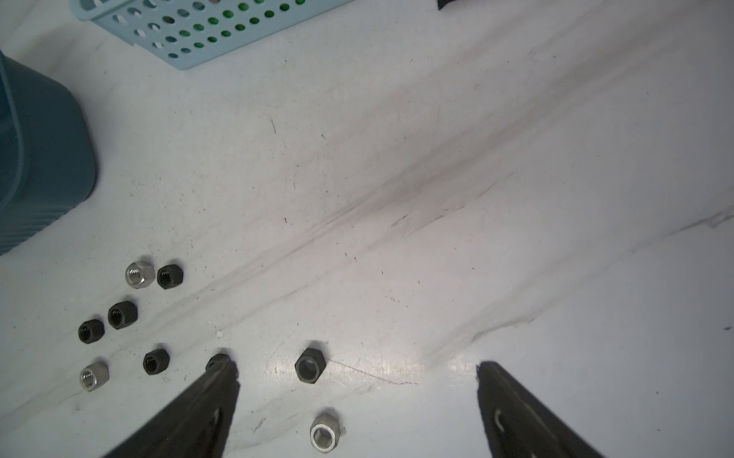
How far must I translate sideways so my jaws align with the black nut? Tell me briefly. Answer: For the black nut: 4.4 centimetres to the left.
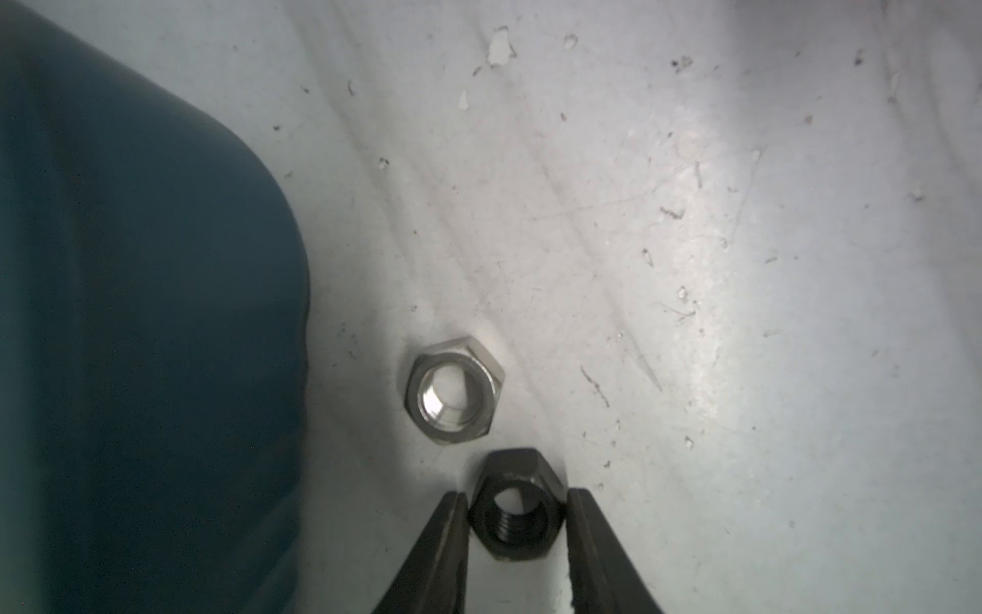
How far must I translate sideways so my jaws align with the black nut at [515, 513]? Tell me briefly. Answer: For the black nut at [515, 513]: 0.3 centimetres to the right.
